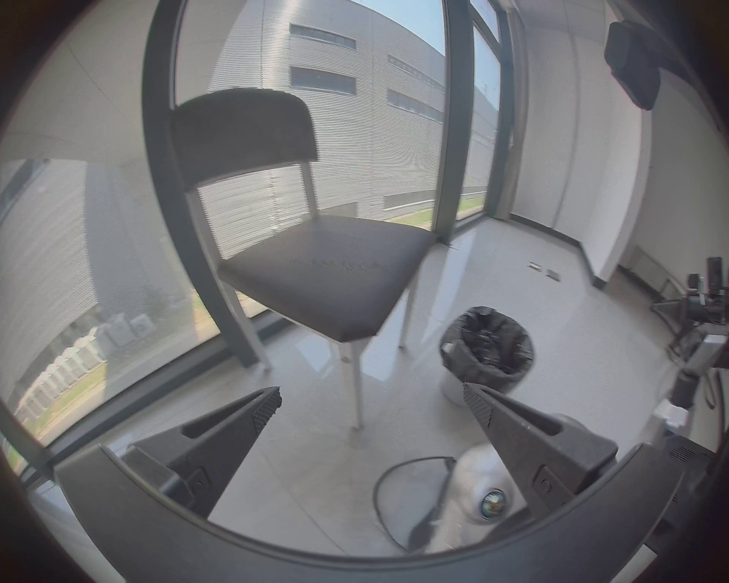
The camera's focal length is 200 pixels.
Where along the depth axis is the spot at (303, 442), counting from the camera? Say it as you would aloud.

four hundred forty-five millimetres

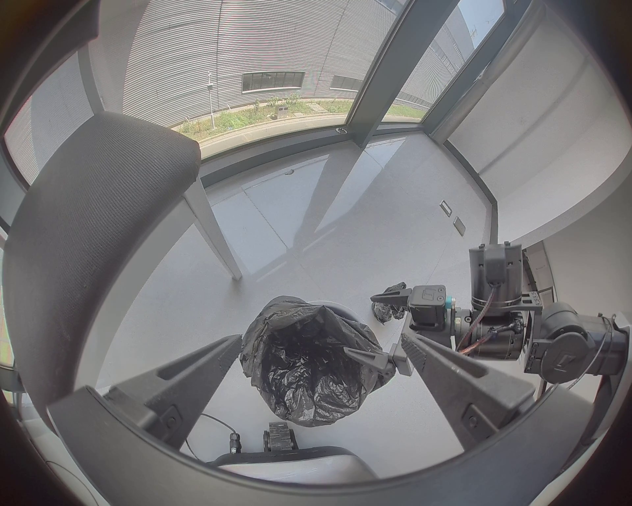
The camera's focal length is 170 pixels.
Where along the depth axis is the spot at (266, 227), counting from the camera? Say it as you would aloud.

five hundred ninety-eight millimetres

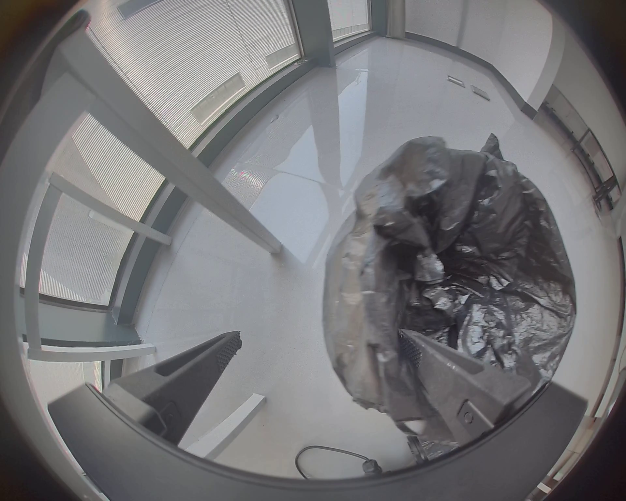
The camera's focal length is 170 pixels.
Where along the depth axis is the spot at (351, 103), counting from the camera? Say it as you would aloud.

four hundred eighty-six millimetres

